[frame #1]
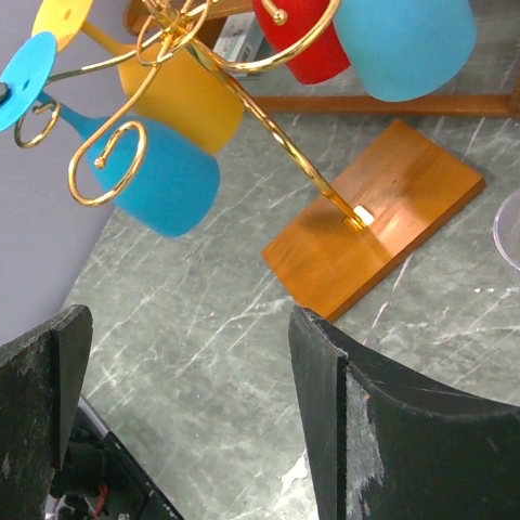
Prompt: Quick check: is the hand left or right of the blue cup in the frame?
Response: Left.

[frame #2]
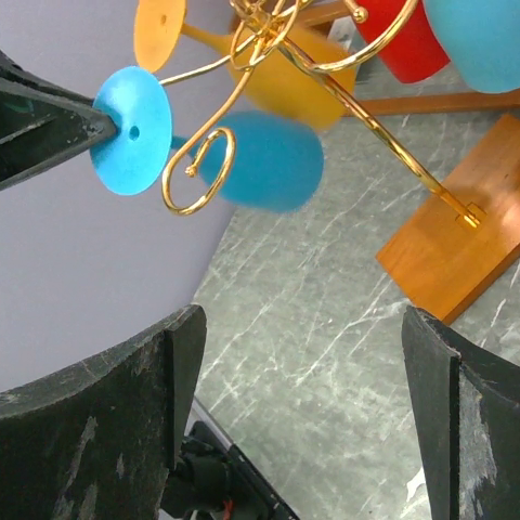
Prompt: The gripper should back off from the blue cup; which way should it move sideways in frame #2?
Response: Left.

